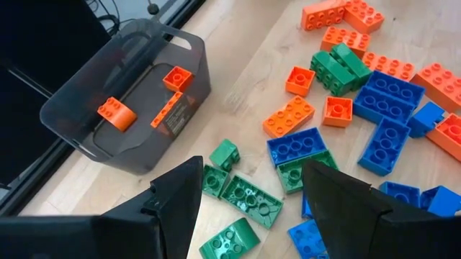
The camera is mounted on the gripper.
which direction should the robot hand go, and how much, to face the green studded plastic brick near 258,205 straight on
Use millimetres. Leave out the unit. Positive means right and down.
(19, 115)
Along the viewing direction, how far away is the green studded plastic brick near 258,205? Use millimetres. Leave out the unit.
267
Where does the green block near 225,157 sit laterally compared with the fingertips? Use millimetres. Leave out the unit. Count right as positive.
-20
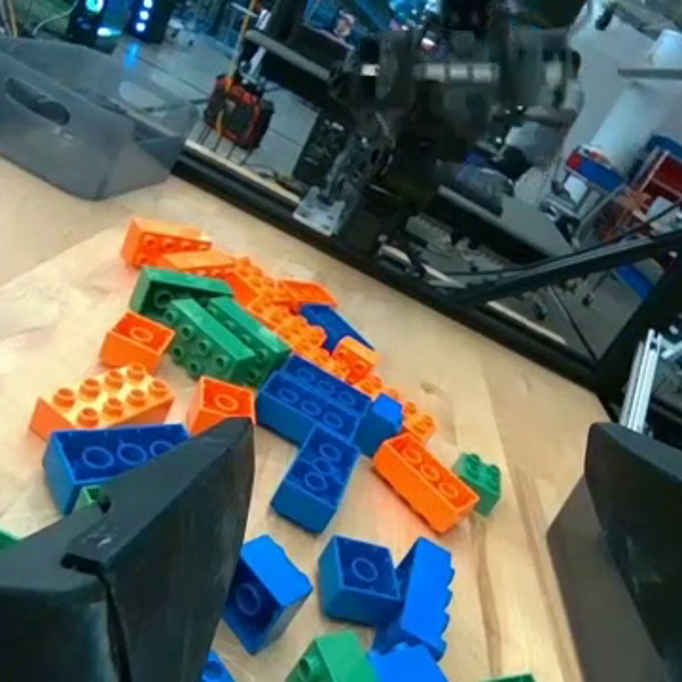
Along the viewing direction, how far away is the orange brick near 122,396? Use millimetres. Leave out the unit.
318
Where does the orange brick near 122,396 sit laterally compared with the fingertips? Use millimetres. Leave out the unit. Use signs: + is right.
-137
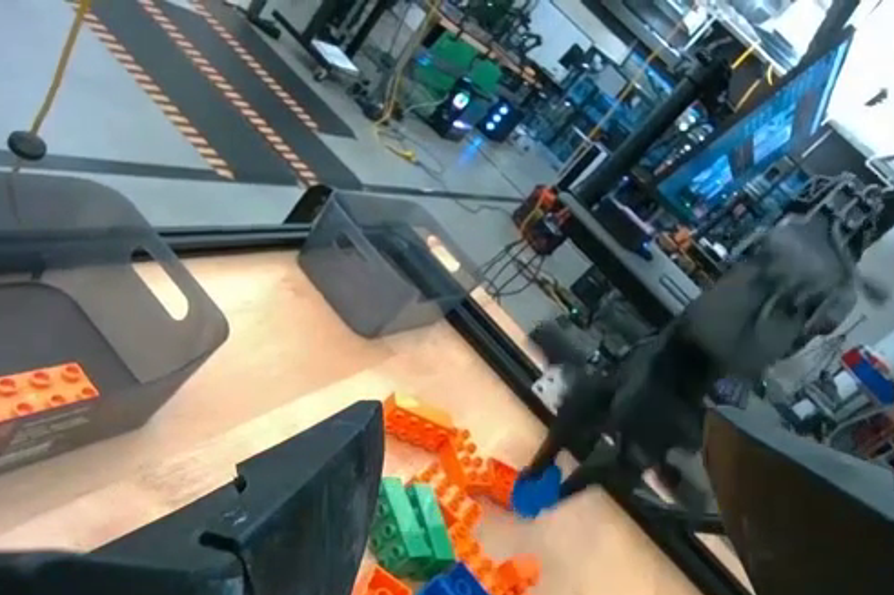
Along the viewing direction, how far away is the green block near 421,492? Use millimetres. Leave out the unit.
452
Where does the green block near 421,492 sit laterally compared with the fingertips? Use millimetres. Leave out the unit. Count right as positive.
-63
